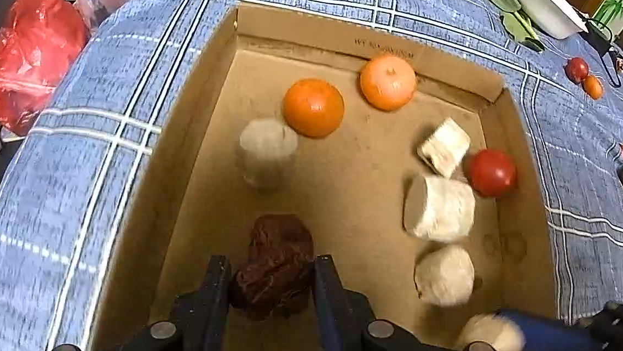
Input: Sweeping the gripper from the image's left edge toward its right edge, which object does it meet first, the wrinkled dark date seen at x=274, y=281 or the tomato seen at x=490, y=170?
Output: the wrinkled dark date
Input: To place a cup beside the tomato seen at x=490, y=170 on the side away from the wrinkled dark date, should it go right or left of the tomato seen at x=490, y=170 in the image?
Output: right
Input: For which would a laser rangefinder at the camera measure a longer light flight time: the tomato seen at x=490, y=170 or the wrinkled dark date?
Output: the tomato
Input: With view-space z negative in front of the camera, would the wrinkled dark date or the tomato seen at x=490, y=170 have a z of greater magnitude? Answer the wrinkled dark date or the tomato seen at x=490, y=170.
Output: the tomato
